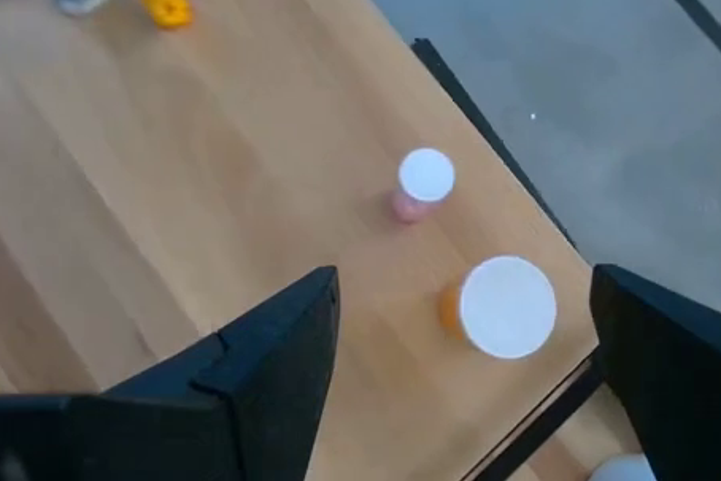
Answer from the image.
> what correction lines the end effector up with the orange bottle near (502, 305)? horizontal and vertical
2.4 centimetres to the right; 7.1 centimetres down
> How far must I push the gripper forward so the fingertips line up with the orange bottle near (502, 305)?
10.5 centimetres
